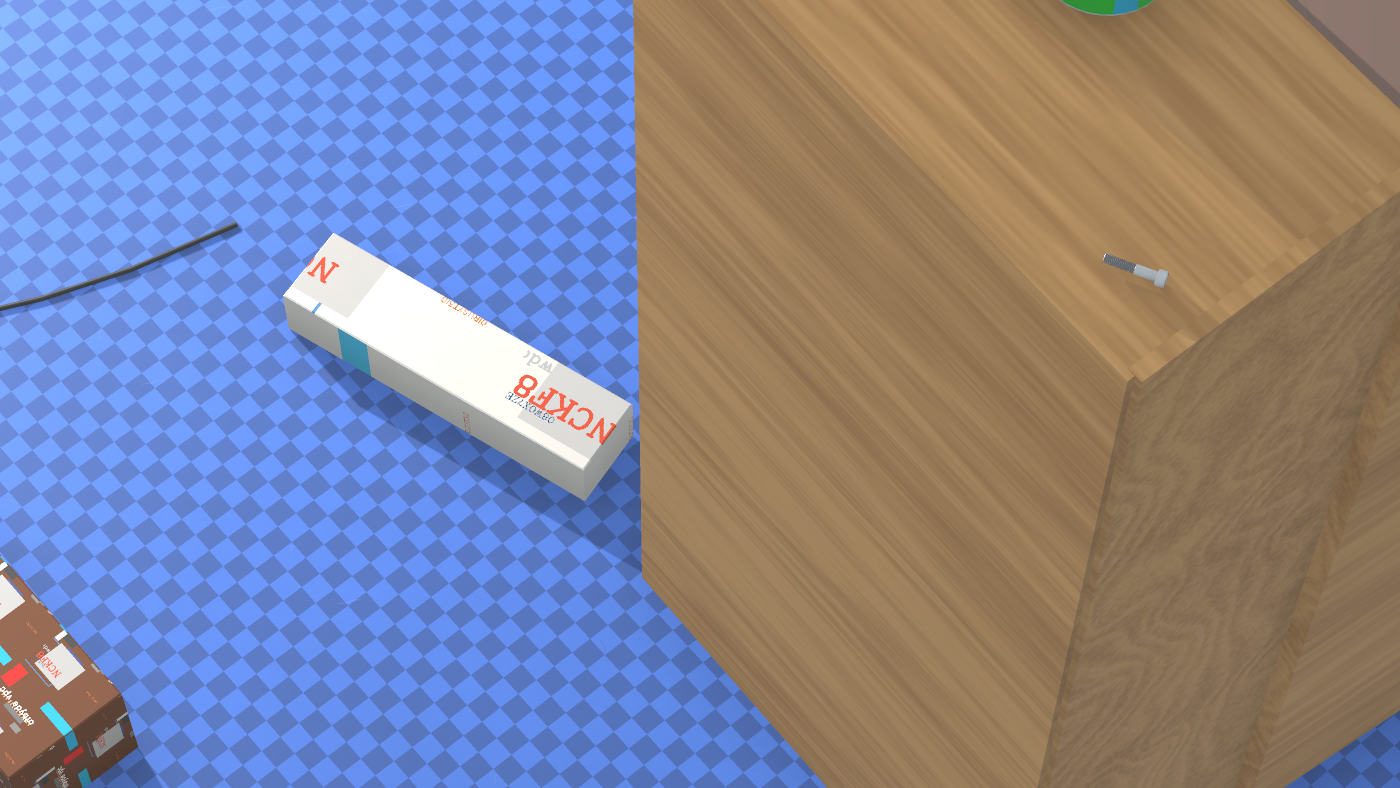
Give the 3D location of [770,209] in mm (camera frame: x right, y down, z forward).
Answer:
(29, -75, 1564)

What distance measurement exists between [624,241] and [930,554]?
20.73 inches

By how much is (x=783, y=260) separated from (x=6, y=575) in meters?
0.555

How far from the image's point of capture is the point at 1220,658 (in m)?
1.744

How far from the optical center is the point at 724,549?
1885mm

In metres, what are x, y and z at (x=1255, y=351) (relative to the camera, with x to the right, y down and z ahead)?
(0.207, -0.016, 1.436)

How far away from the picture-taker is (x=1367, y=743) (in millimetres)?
1993

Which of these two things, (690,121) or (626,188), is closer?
(690,121)

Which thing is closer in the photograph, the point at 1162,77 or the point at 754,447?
the point at 1162,77

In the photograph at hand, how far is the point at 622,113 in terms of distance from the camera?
2170 mm

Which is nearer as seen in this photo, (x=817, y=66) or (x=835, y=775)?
(x=817, y=66)

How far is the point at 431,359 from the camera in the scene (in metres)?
2.053

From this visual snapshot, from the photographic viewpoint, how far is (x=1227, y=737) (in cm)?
186.8

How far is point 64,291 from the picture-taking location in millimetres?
2110

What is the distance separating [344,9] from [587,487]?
1.123ft

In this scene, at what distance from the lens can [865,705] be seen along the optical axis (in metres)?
1.845

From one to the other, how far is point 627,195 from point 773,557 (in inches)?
14.77
